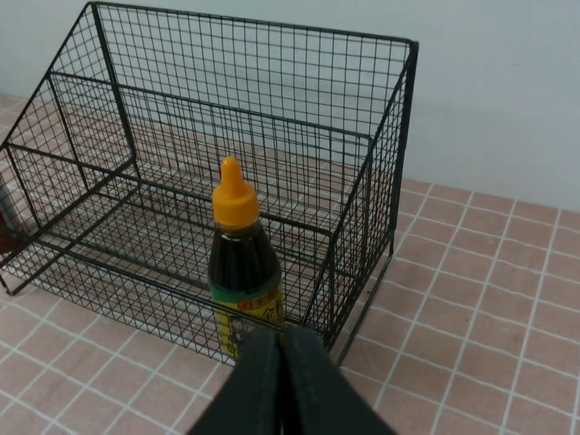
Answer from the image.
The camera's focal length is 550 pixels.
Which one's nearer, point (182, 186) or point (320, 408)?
Point (320, 408)
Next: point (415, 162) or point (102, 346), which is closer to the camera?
Point (102, 346)
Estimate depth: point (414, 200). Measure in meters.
0.68 m
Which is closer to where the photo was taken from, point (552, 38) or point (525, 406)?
Point (525, 406)
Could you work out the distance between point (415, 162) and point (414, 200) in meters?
0.05 m
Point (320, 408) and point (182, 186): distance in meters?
0.69 m
